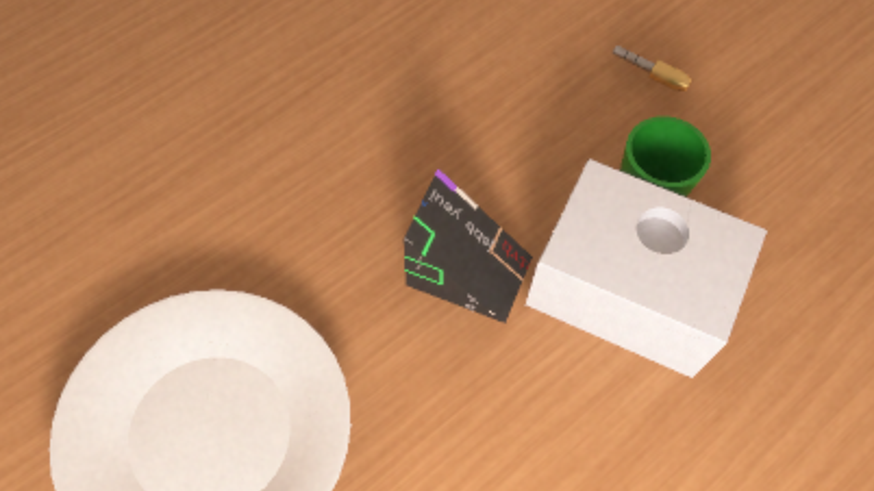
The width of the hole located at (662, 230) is 2.8 cm.
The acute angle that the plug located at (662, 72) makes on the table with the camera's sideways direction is 33°.
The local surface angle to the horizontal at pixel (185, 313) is 28°.
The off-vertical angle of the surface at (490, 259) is 48°.
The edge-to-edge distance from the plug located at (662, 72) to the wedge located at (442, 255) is 15.7 cm.
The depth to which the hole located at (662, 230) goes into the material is 1.1 cm.
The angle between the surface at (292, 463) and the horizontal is 26°.
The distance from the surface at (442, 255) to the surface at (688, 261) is 12.9 cm.
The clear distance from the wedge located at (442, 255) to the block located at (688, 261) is 0.7 cm.
